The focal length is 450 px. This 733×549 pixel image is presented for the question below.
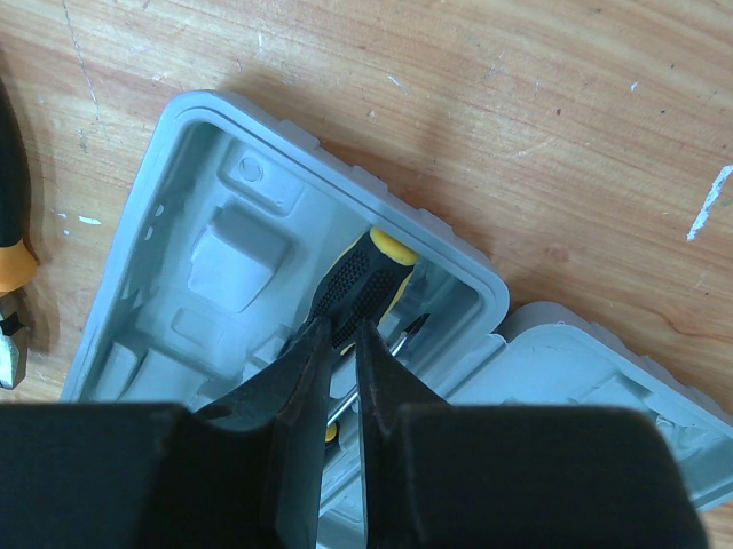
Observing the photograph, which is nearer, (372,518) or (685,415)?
(372,518)

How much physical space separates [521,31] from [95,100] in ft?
0.447

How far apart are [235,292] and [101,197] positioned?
0.211 ft

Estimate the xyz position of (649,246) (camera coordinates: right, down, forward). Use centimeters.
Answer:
(9.8, -0.9, 15.1)

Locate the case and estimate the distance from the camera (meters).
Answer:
(172, 217), 0.160 meters

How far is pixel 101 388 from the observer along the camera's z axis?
20.0 cm

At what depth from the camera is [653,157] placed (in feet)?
0.446

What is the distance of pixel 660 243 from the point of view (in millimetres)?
150

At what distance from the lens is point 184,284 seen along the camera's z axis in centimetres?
17.6

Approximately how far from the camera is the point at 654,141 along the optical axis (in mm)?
133

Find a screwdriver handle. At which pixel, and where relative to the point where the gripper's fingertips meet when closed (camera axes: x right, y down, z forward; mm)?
(356,272), offset (4, -19, -9)

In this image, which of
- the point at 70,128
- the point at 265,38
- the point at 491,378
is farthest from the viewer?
the point at 491,378

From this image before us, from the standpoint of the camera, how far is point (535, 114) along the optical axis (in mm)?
134

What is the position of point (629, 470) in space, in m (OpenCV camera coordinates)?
(0.019, 0.014, 0.031)

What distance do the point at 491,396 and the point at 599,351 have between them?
51 mm

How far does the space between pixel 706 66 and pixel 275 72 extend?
0.123 metres

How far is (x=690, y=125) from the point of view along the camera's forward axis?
13.0 centimetres

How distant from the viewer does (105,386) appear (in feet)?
0.653
